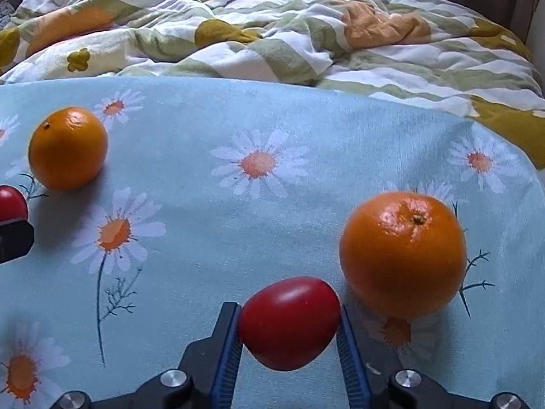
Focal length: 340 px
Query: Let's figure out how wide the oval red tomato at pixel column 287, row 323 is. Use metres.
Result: 0.03 m
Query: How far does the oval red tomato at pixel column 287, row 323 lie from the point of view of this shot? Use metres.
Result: 0.10 m
